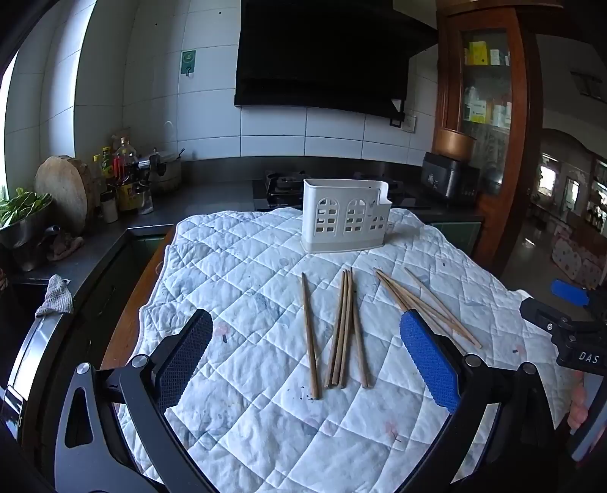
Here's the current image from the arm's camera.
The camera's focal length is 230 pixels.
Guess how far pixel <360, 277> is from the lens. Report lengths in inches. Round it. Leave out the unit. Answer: 17
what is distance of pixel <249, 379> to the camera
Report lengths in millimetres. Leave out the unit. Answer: 233
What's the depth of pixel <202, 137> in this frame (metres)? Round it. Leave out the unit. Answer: 0.99
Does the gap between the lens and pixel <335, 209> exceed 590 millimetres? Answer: Nope.
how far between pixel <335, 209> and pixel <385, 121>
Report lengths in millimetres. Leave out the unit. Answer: 1024
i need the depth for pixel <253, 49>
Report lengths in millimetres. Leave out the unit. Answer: 754
